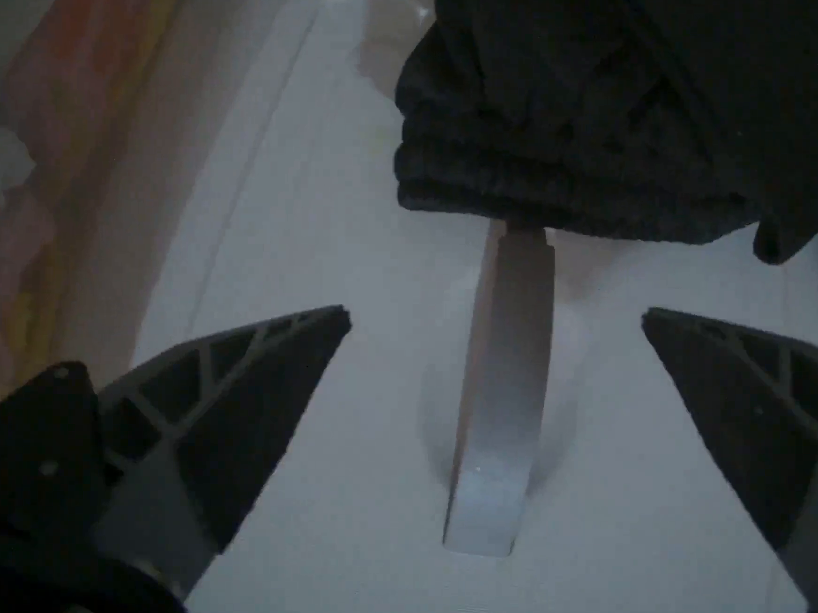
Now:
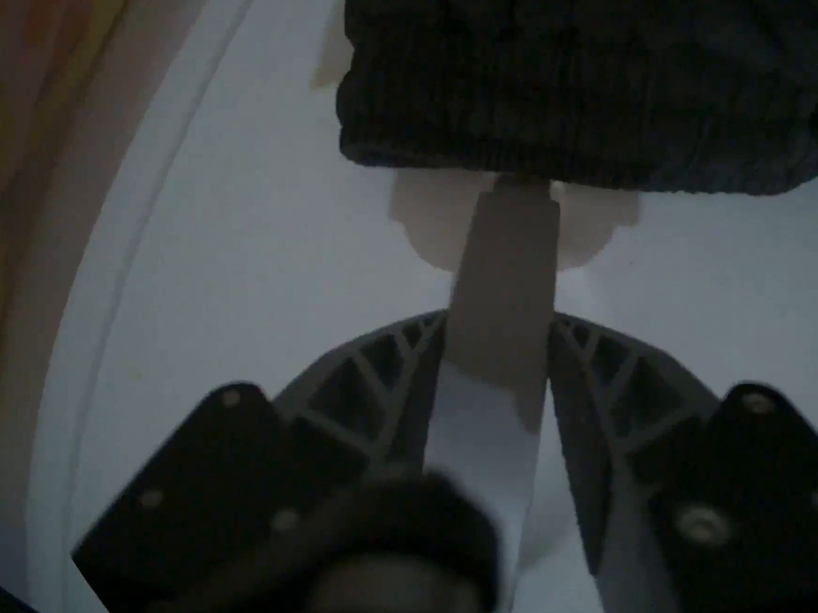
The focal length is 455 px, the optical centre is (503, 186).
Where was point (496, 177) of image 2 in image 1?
[508, 223]
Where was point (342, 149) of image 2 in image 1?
[399, 201]
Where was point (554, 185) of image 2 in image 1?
[548, 230]
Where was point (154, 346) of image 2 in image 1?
hidden
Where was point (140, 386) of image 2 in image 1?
hidden
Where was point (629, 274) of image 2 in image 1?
[596, 295]
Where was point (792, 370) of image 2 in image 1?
hidden
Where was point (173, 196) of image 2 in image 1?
[242, 215]
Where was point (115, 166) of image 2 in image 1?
[179, 183]
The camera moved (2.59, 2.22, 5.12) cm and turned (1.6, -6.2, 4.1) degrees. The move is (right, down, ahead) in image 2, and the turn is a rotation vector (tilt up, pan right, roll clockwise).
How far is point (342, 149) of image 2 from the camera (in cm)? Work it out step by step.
Match in image 1: (399, 201)
Lens distortion: small
Without the rotation = (399, 201) rotated by (-1.6, 6.2, -4.1) degrees = (451, 219)
Shift in x = 451 - 342 = 109 px
Pixels from centre = 451 - 503 = -52 px
Depth = (focal length * move right - pixels from centre * move ahead) / shift = (455 * 2.59 - (-52) * 5.12) / 109 = (1178.45 - (-266.24)) / 109 = 1444.69 / 109 = 13.3 cm
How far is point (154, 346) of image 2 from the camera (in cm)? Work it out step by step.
Match in image 1: hidden, so can't triangulate
Estimated depth ~ 13.0 cm
